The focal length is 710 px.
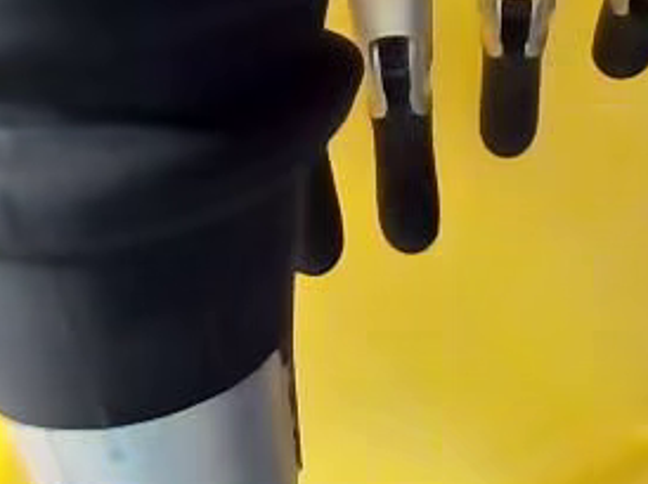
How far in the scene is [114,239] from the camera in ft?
0.180

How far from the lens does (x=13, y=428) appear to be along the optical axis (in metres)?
0.068

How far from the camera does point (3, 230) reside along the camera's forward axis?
54mm

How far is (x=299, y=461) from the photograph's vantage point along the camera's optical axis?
8.6 cm

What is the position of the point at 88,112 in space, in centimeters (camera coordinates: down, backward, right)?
(-0.9, -5.2, -1.6)

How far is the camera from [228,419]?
6.7 cm

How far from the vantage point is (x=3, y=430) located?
0.560 feet

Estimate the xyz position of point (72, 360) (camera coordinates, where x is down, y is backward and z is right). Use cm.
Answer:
(0.9, -6.0, -2.0)

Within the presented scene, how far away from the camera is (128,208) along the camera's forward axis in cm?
5.4

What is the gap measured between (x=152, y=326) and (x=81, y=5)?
24 millimetres

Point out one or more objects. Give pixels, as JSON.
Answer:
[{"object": "yellow underside", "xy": [632, 357]}]

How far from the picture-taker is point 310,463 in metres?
0.204
